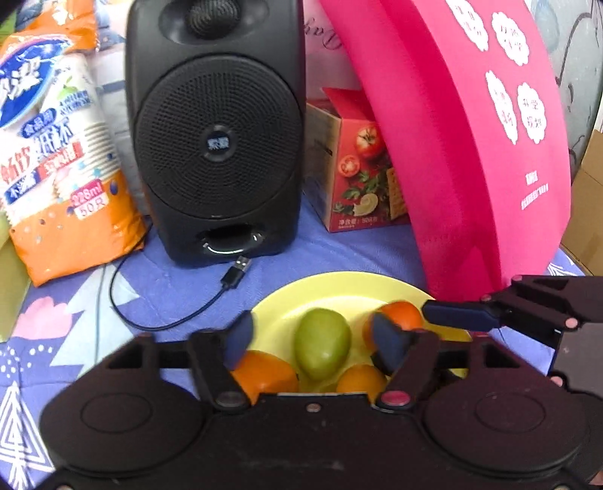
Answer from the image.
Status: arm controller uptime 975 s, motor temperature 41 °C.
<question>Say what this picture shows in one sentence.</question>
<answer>It shows a robot gripper over a plate of round fruit on a blue patterned cloth, with a speaker, packaging and a pink bag behind.</answer>
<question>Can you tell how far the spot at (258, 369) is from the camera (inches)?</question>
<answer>6 inches</answer>
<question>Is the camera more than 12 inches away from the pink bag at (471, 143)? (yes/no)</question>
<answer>no</answer>
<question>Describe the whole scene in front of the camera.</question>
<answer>A yellow plate with a green fruit and several orange ones sits on a patterned blue cloth, with dark gripper parts in the foreground. Behind it are a black speaker with a cable in front, a red carton with tomatoes on it and a large pink bag. A colourful plastic packet stands on the left.</answer>
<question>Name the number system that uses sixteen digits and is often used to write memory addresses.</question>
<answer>Hexadecimal.</answer>
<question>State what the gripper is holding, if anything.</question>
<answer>Nothing, it appears empty.</answer>
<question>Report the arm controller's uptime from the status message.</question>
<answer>The arm controller's uptime is 975 s.</answer>
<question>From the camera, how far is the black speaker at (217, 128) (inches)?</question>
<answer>7 inches</answer>
